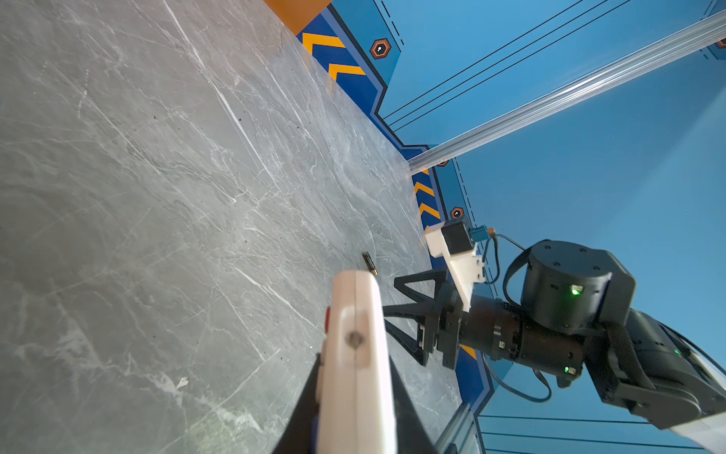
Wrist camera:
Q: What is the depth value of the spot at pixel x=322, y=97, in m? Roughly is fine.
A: approximately 0.50 m
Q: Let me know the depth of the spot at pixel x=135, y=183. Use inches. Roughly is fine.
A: approximately 8 in
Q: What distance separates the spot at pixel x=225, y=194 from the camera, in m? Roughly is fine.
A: approximately 0.26 m
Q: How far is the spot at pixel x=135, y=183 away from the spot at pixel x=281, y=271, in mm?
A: approximately 152 mm
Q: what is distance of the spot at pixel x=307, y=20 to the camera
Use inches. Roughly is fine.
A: approximately 19 in
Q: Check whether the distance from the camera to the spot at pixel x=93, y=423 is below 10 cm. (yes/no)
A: no
